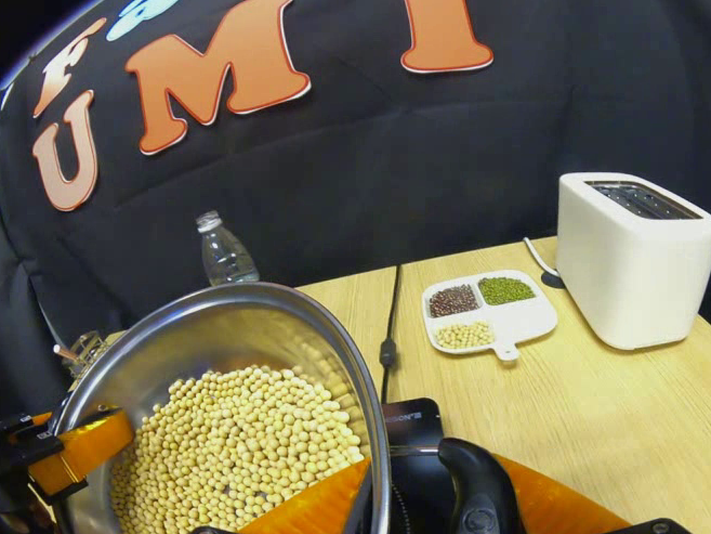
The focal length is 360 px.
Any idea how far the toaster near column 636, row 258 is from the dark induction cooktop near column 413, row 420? Approx. 25.0 centimeters
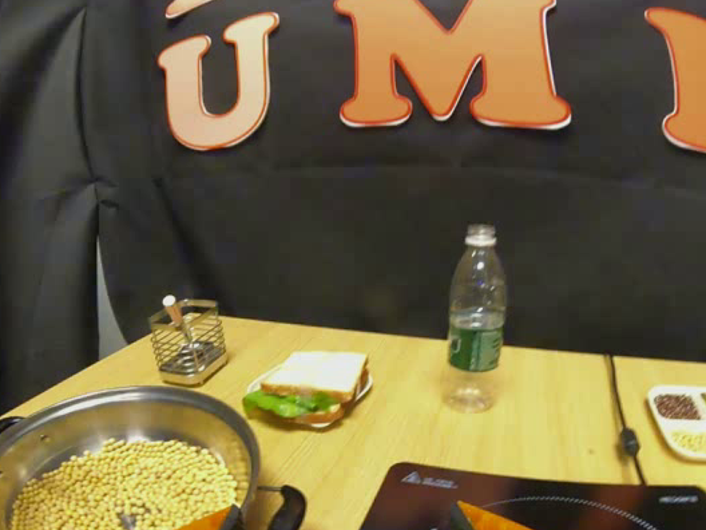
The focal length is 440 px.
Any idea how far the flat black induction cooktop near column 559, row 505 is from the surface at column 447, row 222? Approx. 53.2 centimeters
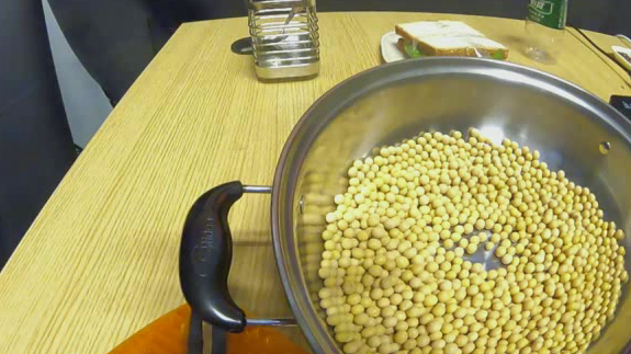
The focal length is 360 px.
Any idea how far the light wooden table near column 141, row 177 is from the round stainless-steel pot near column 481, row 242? Approx. 23.6 centimeters
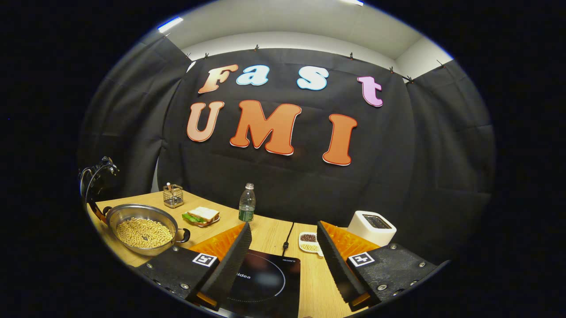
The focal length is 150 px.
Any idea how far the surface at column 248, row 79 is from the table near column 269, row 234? Approx. 100.3 centimeters
